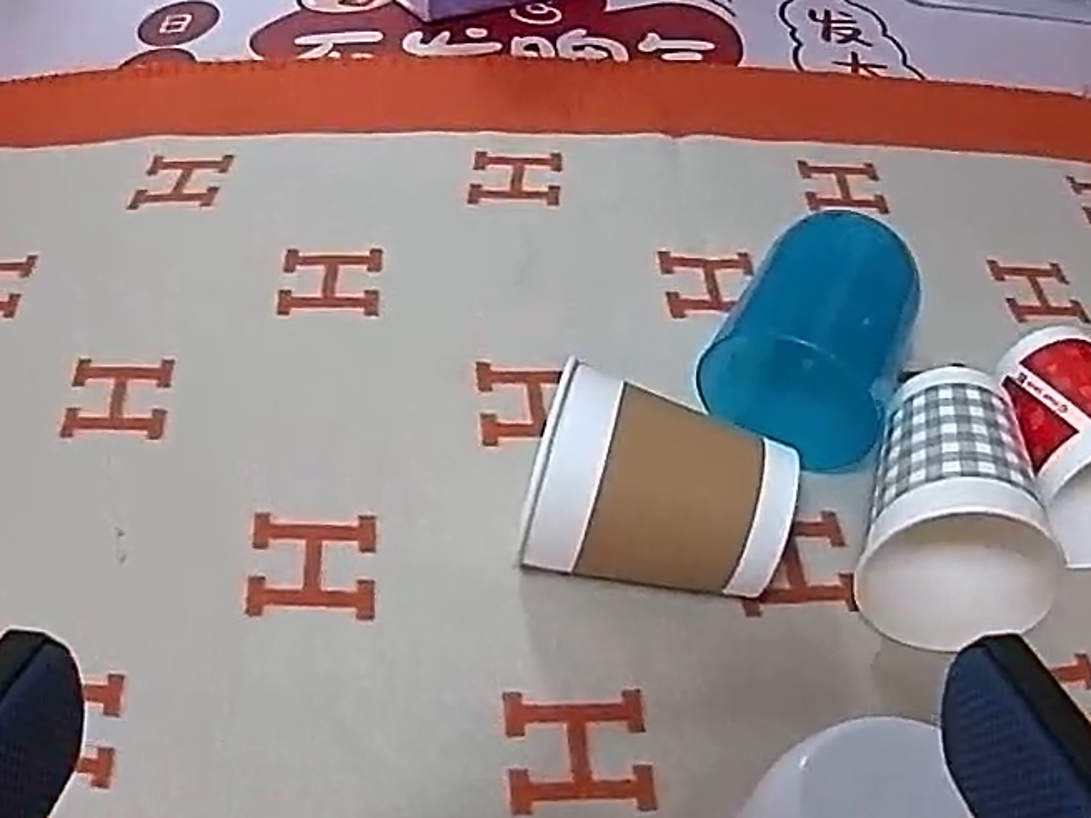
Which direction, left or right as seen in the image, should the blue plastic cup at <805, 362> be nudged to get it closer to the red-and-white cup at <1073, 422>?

Right

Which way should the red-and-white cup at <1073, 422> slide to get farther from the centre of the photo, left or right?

Right

